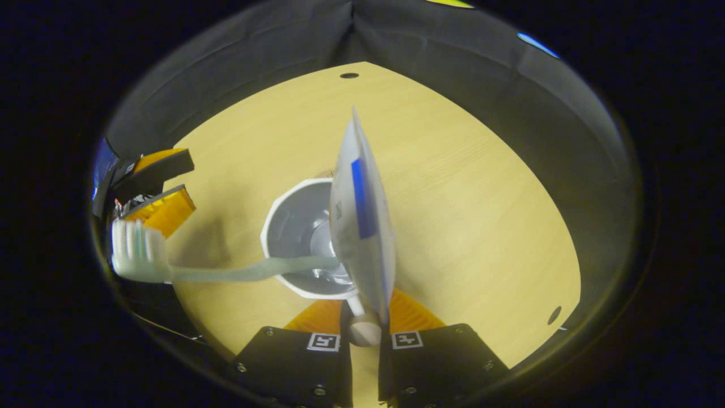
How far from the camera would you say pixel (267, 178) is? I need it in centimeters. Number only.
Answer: 24.5
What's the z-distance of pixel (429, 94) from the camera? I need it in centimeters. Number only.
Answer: 33.5
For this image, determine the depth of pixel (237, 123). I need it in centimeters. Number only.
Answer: 31.1
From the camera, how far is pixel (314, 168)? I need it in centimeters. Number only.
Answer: 24.9
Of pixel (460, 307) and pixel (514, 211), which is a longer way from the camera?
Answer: pixel (514, 211)
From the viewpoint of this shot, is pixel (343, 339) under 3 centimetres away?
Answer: Nope.
